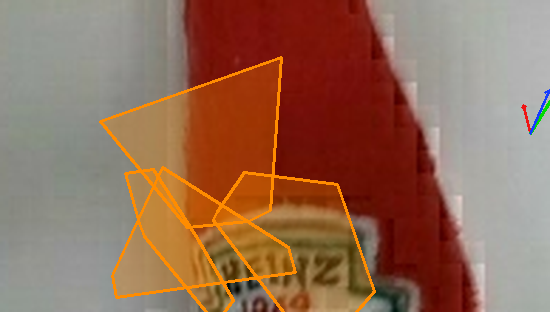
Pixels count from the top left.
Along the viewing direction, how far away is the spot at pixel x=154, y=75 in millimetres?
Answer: About 220 mm.
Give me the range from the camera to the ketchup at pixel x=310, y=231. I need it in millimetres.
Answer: About 175 mm.
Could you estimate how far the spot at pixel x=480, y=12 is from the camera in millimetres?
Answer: About 225 mm.
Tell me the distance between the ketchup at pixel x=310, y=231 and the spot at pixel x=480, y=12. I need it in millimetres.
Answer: About 83 mm.
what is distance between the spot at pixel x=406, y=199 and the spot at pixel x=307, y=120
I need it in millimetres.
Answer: About 26 mm.
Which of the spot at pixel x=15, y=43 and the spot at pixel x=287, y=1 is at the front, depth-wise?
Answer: The spot at pixel x=287, y=1.
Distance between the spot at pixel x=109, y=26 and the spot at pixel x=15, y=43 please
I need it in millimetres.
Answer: About 24 mm.
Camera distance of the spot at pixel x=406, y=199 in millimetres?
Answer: About 178 mm.
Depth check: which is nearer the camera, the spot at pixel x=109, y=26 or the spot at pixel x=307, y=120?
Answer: The spot at pixel x=307, y=120.
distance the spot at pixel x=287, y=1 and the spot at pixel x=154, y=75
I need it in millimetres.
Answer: About 53 mm.
